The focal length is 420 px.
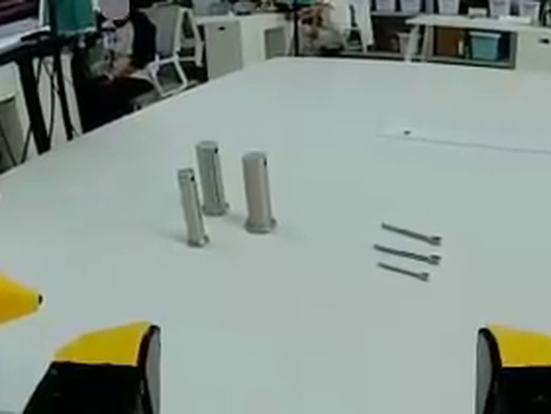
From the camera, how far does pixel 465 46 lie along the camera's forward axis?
4144mm

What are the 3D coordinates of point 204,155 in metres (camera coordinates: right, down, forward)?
(-0.060, -0.042, 0.348)

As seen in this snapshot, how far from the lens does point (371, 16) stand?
15.553 ft

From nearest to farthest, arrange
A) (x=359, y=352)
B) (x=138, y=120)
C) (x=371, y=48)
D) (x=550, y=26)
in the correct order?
(x=359, y=352)
(x=138, y=120)
(x=550, y=26)
(x=371, y=48)

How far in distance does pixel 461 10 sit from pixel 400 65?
4.248 m

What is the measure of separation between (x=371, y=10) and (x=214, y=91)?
4.757 metres

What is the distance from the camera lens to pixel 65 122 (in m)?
1.731

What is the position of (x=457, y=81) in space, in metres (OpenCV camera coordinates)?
(0.392, -0.262, 0.801)

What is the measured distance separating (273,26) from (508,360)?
13.360 feet

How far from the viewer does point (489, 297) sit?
244mm

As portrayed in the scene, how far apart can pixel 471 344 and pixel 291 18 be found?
4220mm

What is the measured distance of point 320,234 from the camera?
33.2 centimetres

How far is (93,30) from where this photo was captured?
1598 mm

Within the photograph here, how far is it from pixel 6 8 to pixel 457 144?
761 millimetres

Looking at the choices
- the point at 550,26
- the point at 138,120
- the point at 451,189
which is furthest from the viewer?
the point at 550,26

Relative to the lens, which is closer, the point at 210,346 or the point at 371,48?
the point at 210,346

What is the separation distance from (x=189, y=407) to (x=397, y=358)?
114 millimetres

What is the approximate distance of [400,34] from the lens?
4655mm

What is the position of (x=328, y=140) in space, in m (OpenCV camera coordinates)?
(0.068, -0.084, 0.522)

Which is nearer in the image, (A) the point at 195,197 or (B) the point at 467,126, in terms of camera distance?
(A) the point at 195,197

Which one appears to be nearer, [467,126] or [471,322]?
[471,322]

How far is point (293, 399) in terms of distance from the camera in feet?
0.647

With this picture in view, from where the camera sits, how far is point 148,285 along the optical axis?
0.935ft
